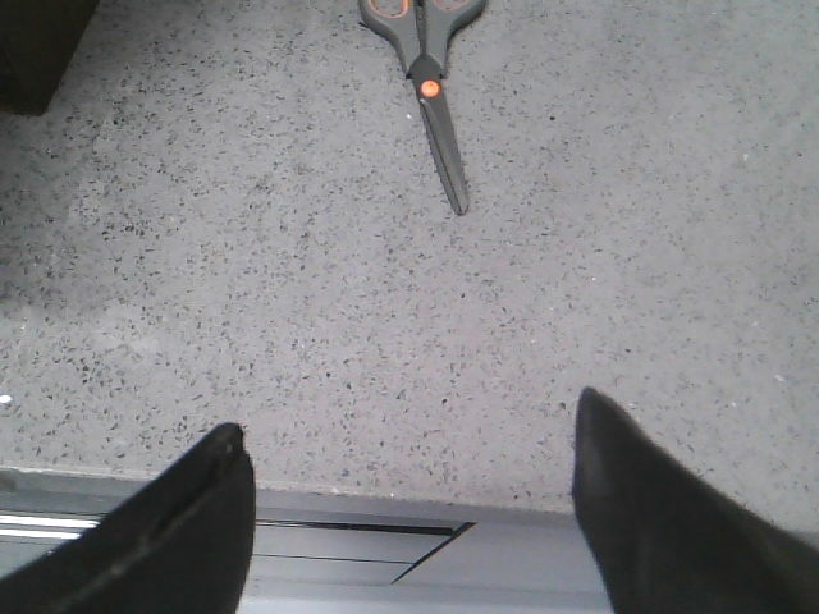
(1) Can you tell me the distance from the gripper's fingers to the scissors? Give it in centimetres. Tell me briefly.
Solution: The gap is 31.4 centimetres.
